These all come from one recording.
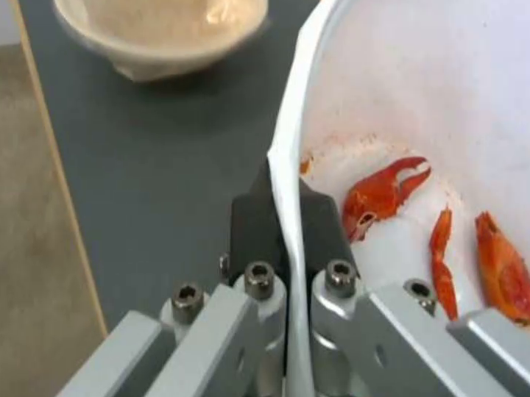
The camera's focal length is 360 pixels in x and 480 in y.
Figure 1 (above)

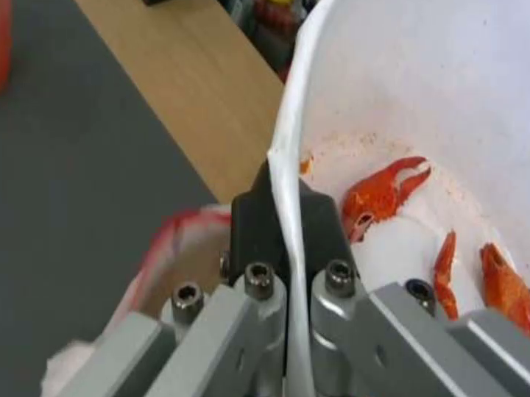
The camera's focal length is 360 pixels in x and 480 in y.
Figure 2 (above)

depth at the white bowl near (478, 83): 193mm
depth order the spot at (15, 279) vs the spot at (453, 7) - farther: the spot at (15, 279)
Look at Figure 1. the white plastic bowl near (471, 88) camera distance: 199mm
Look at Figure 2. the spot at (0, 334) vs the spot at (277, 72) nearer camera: the spot at (0, 334)
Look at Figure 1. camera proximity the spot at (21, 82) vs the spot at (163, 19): the spot at (163, 19)
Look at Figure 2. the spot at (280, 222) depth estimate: 107mm
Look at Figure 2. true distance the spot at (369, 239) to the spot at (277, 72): 843mm
